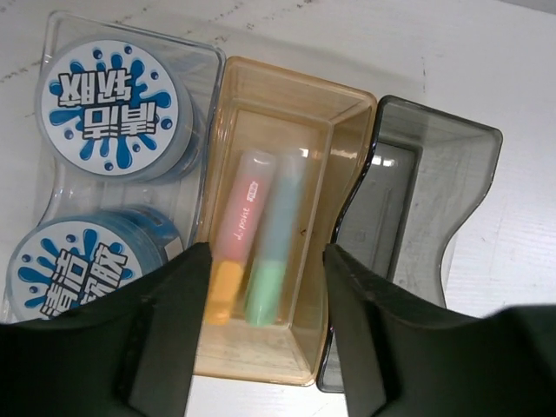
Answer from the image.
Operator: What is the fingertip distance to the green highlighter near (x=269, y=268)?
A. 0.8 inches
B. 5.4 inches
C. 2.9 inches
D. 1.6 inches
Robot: C
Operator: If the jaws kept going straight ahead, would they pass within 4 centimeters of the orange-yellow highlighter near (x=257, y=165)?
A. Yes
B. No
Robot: A
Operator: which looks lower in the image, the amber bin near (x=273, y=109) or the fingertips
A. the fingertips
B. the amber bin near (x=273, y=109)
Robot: A
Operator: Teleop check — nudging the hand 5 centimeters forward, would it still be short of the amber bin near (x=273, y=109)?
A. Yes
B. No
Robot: A
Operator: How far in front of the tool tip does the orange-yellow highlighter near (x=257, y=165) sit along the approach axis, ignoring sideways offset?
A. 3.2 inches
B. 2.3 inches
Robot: A
